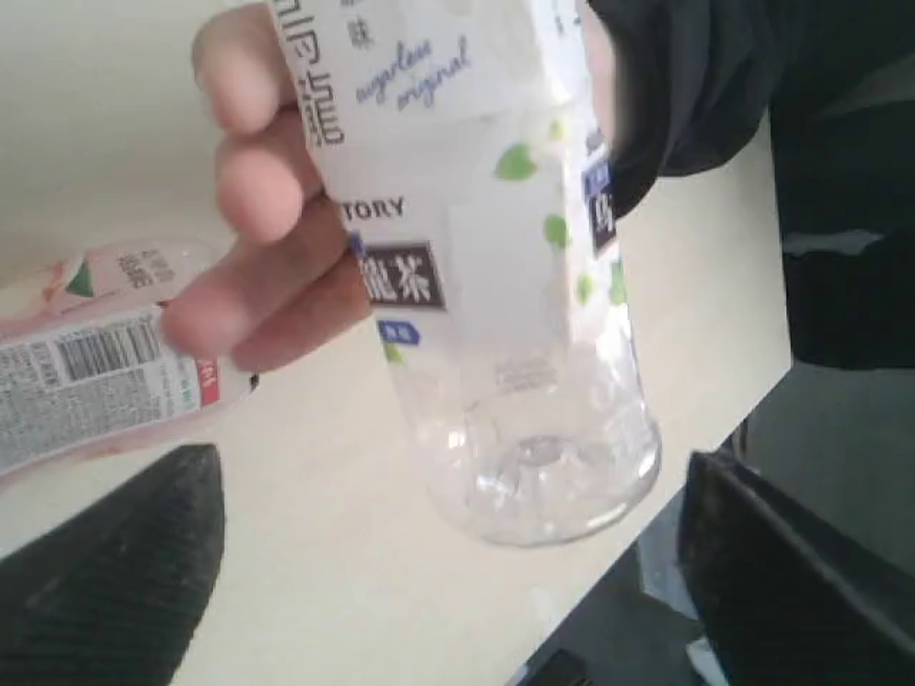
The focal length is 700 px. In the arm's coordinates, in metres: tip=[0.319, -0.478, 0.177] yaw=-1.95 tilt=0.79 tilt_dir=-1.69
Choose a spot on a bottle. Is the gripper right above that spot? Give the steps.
Bottle: at (93, 382)
Spot straight below the gripper: (166, 366)
Offset right in the image ≈ -0.019 m
Offset up in the image ≈ -0.002 m
Image right, in the arm's axes = (cos(yaw), sin(yaw)) = (cos(-1.95), sin(-1.95)) = (-0.370, -0.929)
Image up, in the arm's axes = (-sin(yaw), cos(yaw)) = (0.929, -0.370)
Move = offset right × image right + offset up × image up = -0.019 × (-0.370, -0.929) + (-0.002) × (0.929, -0.370) = (0.005, 0.018) m
New position = tip + move = (0.319, -0.478) + (0.005, 0.018) = (0.324, -0.460) m
Distance to move = √(0.005² + 0.018²) = 0.019 m
Lined up (within 0.02 m)? 0.019 < 0.02, so yes
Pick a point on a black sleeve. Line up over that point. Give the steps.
Black sleeve: at (725, 49)
Spot straight below the gripper: (166, 366)
Offset right in the image ≈ 0.232 m
Offset up in the image ≈ 0.113 m
Image right, in the arm's axes = (cos(yaw), sin(yaw)) = (cos(-1.95), sin(-1.95)) = (-0.370, -0.929)
Image up, in the arm's axes = (-sin(yaw), cos(yaw)) = (0.929, -0.370)
Move = offset right × image right + offset up × image up = 0.232 × (-0.370, -0.929) + 0.113 × (0.929, -0.370) = (0.019, -0.257) m
New position = tip + move = (0.319, -0.478) + (0.019, -0.257) = (0.338, -0.735) m
Distance to move = √(0.019² + (-0.257)²) = 0.258 m
Lined up to begin with (within 0.02 m)? 0.258 ≥ 0.02, so no
